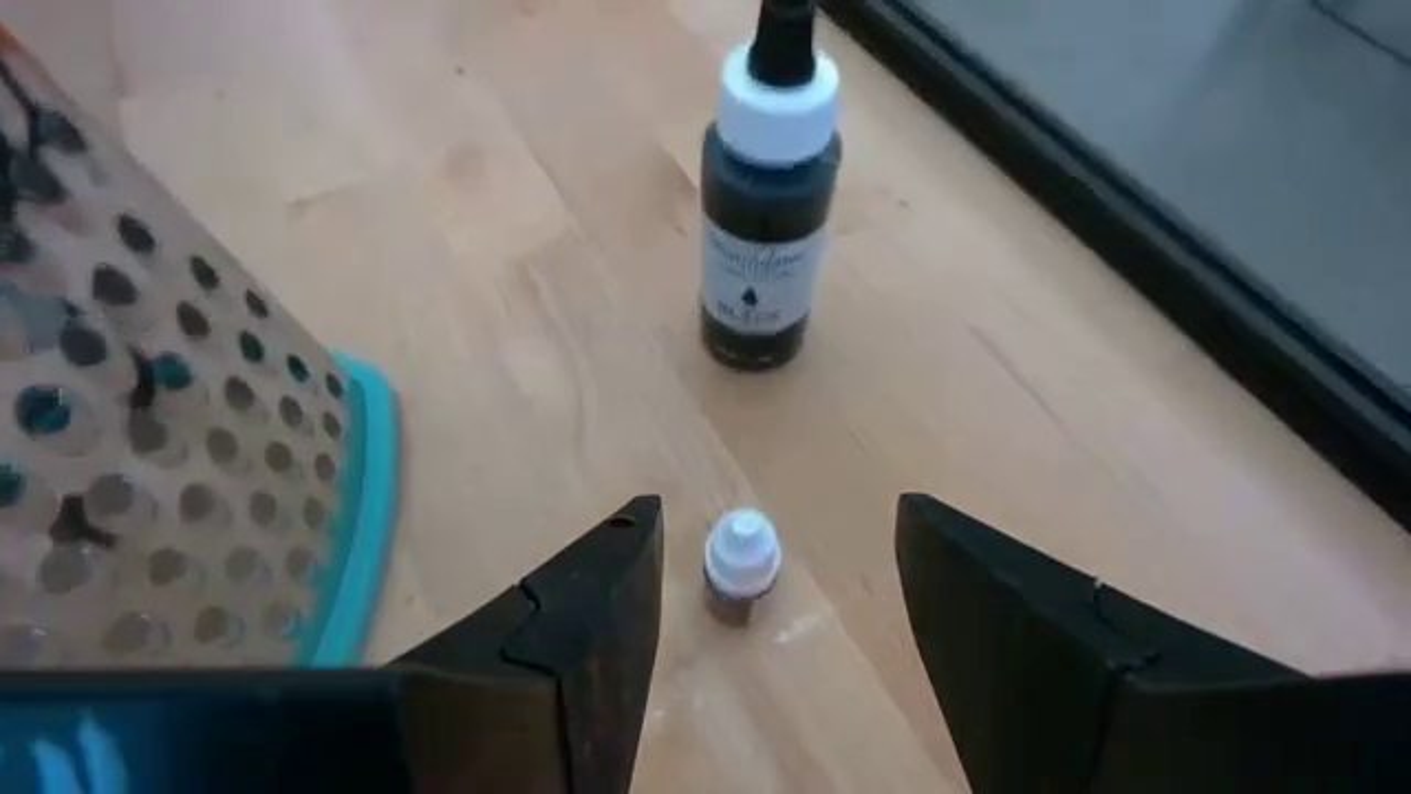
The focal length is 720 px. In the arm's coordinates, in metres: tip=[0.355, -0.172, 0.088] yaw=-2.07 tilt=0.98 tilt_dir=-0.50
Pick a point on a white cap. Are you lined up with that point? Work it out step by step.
White cap: at (741, 543)
Where the gripper would land if lowered vertically: (751, 677)
Error right in the image ~ -0.004 m
Error up in the image ~ 0.016 m
Image right, in the arm's axes = (cos(yaw), sin(yaw)) = (cos(-2.07), sin(-2.07)) = (-0.479, -0.878)
Image up, in the arm's axes = (-sin(yaw), cos(yaw)) = (0.878, -0.479)
Move = error right * image right + error up * image up = -0.004 * (-0.479, -0.878) + 0.016 * (0.878, -0.479) = (0.016, -0.004) m
New position = tip + move = (0.355, -0.172) + (0.016, -0.004) = (0.371, -0.176) m
Distance to move = sqrt(0.016**2 + (-0.004)**2) = 0.016 m
Lined up (within 0.02 m)? 0.016 < 0.02, so yes
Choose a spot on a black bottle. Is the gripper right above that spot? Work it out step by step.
Black bottle: at (772, 151)
Where the gripper would land if lowered vertically: (751, 677)
Error right in the image ~ 0.003 m
Error up in the image ~ 0.091 m
Image right, in the arm's axes = (cos(yaw), sin(yaw)) = (cos(-2.07), sin(-2.07)) = (-0.479, -0.878)
Image up, in the arm's axes = (-sin(yaw), cos(yaw)) = (0.878, -0.479)
Move = error right * image right + error up * image up = 0.003 * (-0.479, -0.878) + 0.091 * (0.878, -0.479) = (0.078, -0.046) m
New position = tip + move = (0.355, -0.172) + (0.078, -0.046) = (0.433, -0.218) m
Distance to move = sqrt(0.078**2 + (-0.046)**2) = 0.091 m
Lined up (within 0.02 m)? 0.091 >= 0.02, so no
